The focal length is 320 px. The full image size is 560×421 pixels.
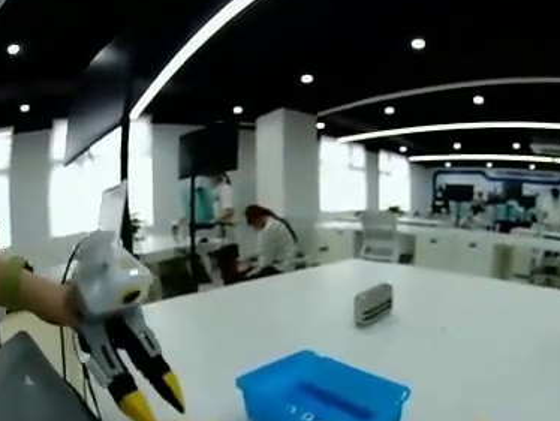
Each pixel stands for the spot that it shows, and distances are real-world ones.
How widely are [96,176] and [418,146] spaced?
542.0cm

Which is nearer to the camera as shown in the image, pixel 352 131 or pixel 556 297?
pixel 556 297

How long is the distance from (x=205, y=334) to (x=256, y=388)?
11.19 inches

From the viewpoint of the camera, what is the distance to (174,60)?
8.842 ft

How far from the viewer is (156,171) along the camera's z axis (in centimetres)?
454.6

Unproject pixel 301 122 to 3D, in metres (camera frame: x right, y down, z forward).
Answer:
(0.285, -1.331, 4.610)

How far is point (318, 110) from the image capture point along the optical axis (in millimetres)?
4746

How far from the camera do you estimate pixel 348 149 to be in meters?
5.69

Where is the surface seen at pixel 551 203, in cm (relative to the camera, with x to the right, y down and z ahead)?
(425.9, -39.1, 370.4)

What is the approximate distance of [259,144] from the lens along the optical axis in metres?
4.81

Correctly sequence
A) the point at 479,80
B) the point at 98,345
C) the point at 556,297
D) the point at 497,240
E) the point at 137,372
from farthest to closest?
the point at 479,80 → the point at 497,240 → the point at 556,297 → the point at 137,372 → the point at 98,345

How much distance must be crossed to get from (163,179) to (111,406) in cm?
461.9

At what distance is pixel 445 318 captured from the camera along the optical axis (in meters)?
0.59

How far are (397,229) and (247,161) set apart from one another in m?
3.01

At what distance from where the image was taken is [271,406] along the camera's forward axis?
0.27 m

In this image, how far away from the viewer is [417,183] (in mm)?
5587

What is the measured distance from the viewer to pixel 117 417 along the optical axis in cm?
30.7

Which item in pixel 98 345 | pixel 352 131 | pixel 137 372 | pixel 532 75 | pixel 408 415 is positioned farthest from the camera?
pixel 352 131

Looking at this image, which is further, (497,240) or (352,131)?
(352,131)

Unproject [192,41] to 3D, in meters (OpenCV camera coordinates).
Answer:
(-0.785, -1.468, 2.360)

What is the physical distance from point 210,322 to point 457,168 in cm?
604.2

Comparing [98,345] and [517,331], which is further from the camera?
[517,331]

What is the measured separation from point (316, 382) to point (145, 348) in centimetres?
22.3
